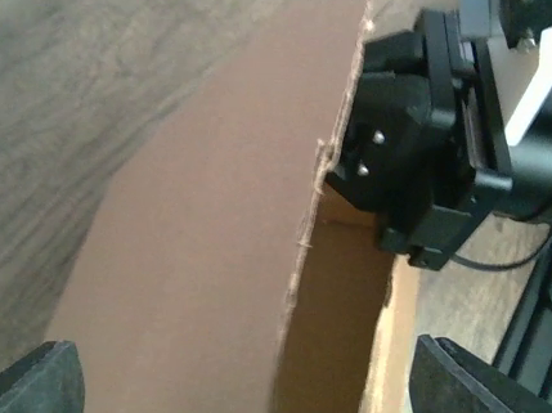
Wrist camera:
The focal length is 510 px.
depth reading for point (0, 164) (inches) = 13.6
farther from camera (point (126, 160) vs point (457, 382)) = point (126, 160)
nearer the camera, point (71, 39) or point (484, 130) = point (484, 130)
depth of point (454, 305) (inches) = 16.6
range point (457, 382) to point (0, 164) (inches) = 13.9
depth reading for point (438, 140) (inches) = 7.4
